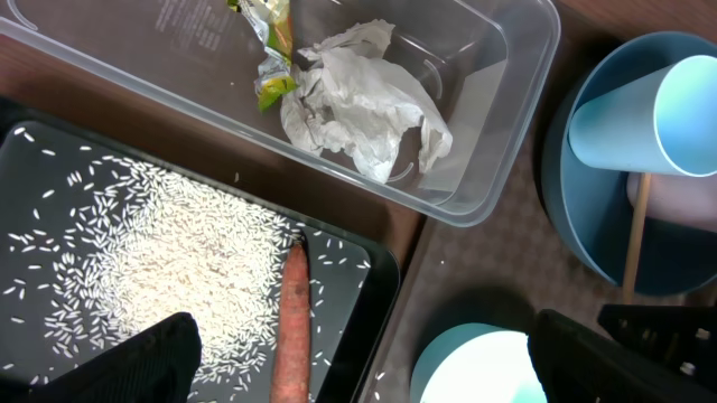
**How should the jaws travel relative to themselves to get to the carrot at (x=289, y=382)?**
The carrot is 1.9 in to the left, 5.7 in down and 3.7 in forward.

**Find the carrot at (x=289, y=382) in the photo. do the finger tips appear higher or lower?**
In the photo, the finger tips appear higher than the carrot at (x=289, y=382).

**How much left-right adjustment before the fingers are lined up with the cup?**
It's 7.1 in to the right.

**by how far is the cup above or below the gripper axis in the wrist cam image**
Approximately 0.5 in up.

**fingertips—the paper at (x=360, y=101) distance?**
About 5.9 in straight-line.

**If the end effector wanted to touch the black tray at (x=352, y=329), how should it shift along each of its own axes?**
In the tool frame, the offset from the fingertips to the black tray at (x=352, y=329) is 0.3 in to the left, 5.4 in down and 5.3 in forward.

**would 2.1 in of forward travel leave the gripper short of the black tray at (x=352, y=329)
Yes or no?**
yes

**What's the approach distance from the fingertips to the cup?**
6.1 in forward.

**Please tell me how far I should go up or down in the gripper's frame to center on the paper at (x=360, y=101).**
In the gripper's own frame, the vertical correction needed to align with the paper at (x=360, y=101) is 1.2 in up.

